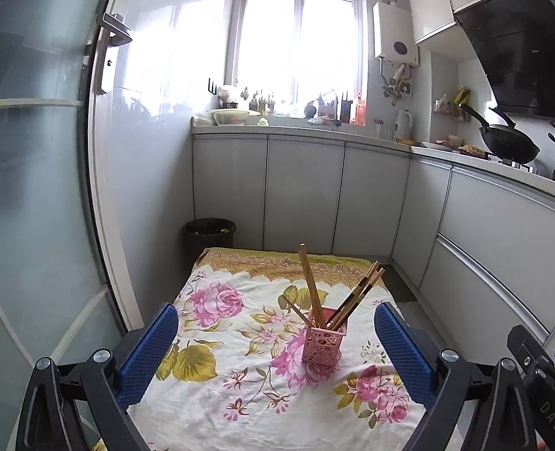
1. How far is the floral cloth at <238, 413> from me, looking through this camera? (Unit: cm) Leave out the unit.
31.3
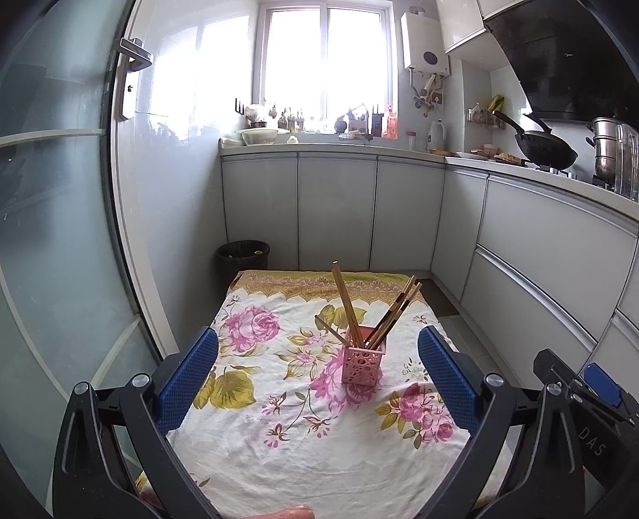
2. How far is the pink perforated holder at <363, 361> from me, looking through this camera? (Unit: cm) Leave out the unit.
42.3
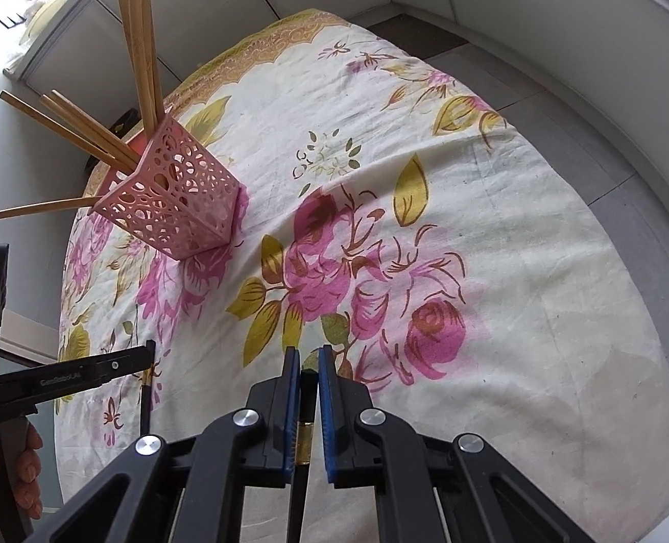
3. How far is the chopstick at <145, 405> from me, looking through this camera? (Unit: cm) Leave out the unit.
21.0
